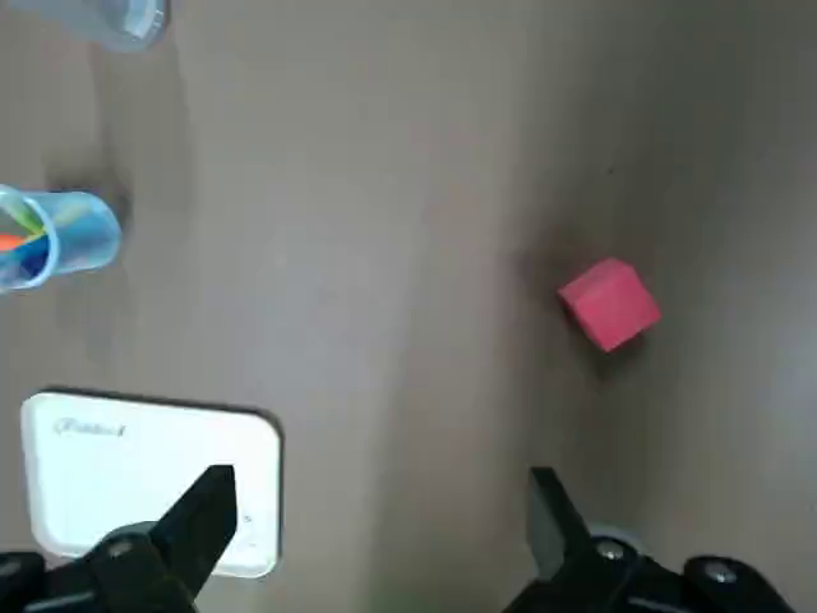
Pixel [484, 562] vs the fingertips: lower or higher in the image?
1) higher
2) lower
2)

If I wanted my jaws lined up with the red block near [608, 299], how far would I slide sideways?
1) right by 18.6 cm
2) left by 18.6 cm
1)

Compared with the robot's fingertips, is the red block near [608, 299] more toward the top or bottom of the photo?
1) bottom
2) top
2)

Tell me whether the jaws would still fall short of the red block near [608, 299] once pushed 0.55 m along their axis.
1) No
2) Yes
1)

